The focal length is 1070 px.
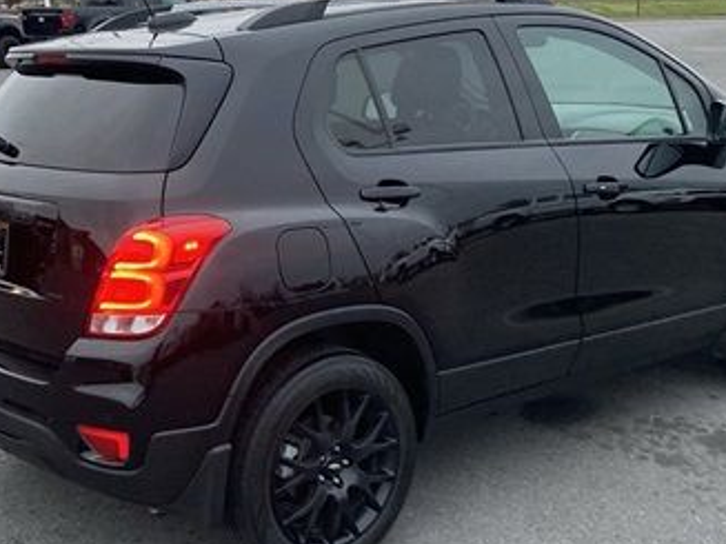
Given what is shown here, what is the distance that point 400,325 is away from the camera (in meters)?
3.42

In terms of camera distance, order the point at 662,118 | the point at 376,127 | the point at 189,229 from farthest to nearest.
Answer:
the point at 662,118 → the point at 376,127 → the point at 189,229

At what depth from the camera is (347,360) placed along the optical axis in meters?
3.33

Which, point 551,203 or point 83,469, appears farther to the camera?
point 551,203

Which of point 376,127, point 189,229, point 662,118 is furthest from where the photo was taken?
point 662,118

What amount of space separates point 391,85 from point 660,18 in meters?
43.7

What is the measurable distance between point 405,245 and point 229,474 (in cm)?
91

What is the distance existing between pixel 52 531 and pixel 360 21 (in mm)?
2047

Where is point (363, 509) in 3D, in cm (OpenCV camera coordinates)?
(0, 78, 349)

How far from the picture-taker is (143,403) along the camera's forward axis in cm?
296

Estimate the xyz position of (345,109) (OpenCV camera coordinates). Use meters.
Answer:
(-0.06, -0.52, 3.42)

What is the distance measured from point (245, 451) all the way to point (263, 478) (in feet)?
0.33

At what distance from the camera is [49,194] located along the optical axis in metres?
3.16

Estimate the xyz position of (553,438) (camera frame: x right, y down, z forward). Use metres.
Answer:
(0.79, 0.69, 4.47)

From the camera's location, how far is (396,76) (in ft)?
11.8

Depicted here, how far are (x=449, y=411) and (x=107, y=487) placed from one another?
4.04 ft

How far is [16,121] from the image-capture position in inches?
140

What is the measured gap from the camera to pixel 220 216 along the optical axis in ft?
9.86

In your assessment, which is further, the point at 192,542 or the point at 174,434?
the point at 192,542

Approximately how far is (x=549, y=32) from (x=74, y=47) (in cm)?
180

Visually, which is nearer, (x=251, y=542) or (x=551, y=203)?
(x=251, y=542)

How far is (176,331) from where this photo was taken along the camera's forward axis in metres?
2.95

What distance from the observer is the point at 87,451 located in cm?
310
